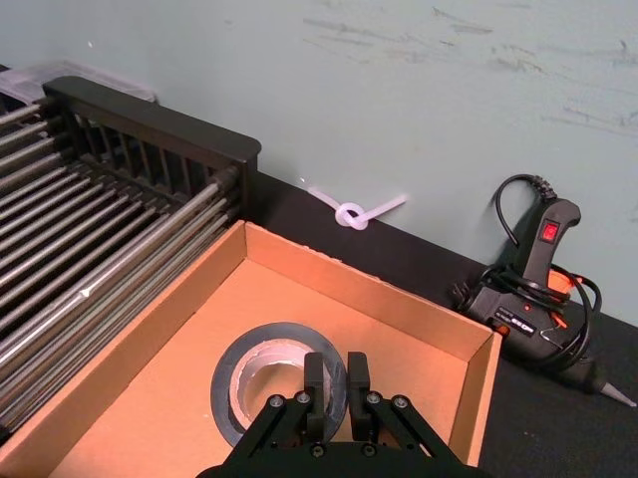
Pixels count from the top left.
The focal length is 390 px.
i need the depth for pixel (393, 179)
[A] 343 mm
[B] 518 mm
[A]
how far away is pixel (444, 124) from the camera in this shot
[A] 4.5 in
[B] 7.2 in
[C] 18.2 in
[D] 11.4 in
[D]
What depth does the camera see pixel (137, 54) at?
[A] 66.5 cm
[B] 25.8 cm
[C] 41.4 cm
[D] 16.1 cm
[C]
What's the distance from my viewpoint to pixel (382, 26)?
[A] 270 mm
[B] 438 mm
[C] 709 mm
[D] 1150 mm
[A]
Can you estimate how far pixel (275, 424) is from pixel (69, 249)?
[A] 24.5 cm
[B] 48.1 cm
[A]
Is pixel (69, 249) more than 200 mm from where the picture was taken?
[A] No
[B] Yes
[B]
